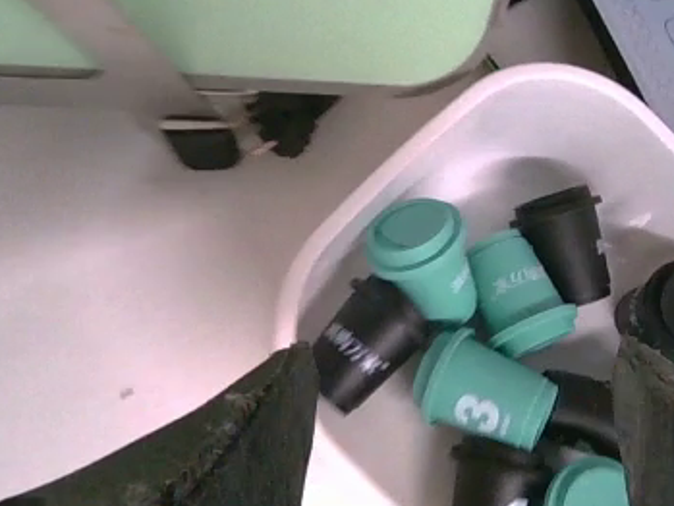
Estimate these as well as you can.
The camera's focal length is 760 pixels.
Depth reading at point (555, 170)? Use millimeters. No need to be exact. 293 mm.
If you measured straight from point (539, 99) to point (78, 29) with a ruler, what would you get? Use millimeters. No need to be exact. 146 mm.
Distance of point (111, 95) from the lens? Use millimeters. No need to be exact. 242 mm.
